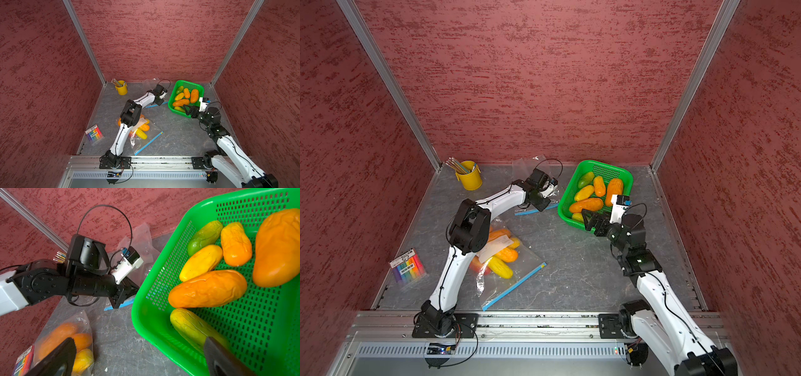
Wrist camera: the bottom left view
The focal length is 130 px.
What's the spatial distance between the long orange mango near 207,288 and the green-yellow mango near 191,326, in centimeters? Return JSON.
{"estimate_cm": 7}
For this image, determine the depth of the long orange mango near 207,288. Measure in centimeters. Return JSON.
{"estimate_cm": 26}
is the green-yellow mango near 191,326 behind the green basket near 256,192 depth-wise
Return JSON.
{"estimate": false}
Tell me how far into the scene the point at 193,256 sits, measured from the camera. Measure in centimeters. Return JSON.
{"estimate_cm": 33}
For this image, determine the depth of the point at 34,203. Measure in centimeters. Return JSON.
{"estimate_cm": 58}
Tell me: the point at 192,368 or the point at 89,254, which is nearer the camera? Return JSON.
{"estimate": "point at 192,368"}
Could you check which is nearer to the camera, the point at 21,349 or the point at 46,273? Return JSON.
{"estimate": "point at 46,273"}
